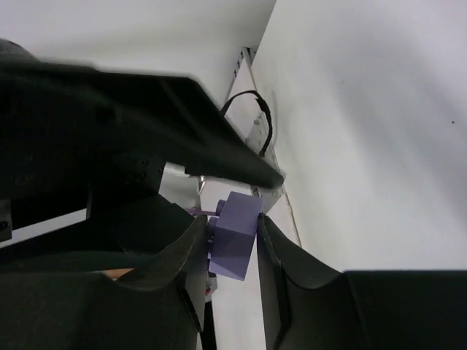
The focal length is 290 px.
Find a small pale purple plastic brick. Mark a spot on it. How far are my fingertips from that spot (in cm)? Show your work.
Where the fingertips would meet: at (233, 220), depth ≈ 14.9 cm
Small pale purple plastic brick: at (235, 239), depth ≈ 13.4 cm
Forward = object depth - fingertip depth = 13.4 - 14.9 = -1.5 cm
Right of the fingertips ≈ 0.1 cm
Down from the fingertips ≈ 0.7 cm
Distance = √(forward² + right² + down²) = √((-1.5)² + 0.1² + 0.7²) = 1.7 cm
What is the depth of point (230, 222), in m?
0.137
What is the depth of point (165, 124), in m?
0.138
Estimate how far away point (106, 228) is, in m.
0.157
